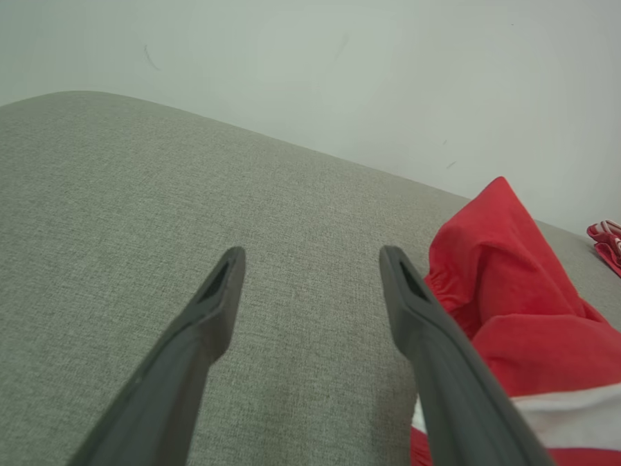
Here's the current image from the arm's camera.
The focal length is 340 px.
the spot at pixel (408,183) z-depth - 0.432 m.
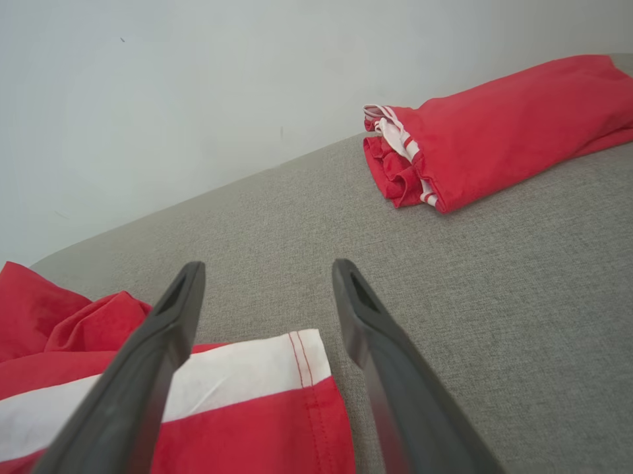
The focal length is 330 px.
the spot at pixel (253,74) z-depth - 0.512 m.
